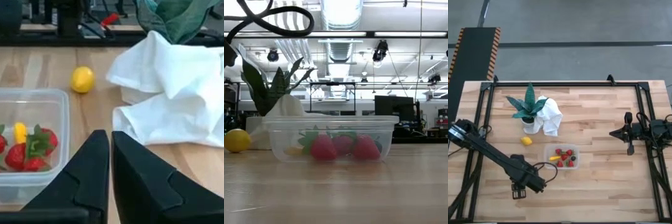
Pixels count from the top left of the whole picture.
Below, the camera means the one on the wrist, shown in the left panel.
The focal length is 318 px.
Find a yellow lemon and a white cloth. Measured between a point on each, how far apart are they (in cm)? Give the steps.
Yellow lemon: at (82, 78), depth ≈ 51.0 cm
White cloth: at (190, 97), depth ≈ 38.5 cm
Offset across the image ≈ 13.7 cm
Depth offset = 51.0 − 38.5 = 12.5 cm
Straight-line distance = √(offset across the image² + depth offset²) = √(13.7² + 12.5²) = 18.5 cm
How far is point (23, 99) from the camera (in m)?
0.42
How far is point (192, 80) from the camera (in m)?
0.41
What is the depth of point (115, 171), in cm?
9.4
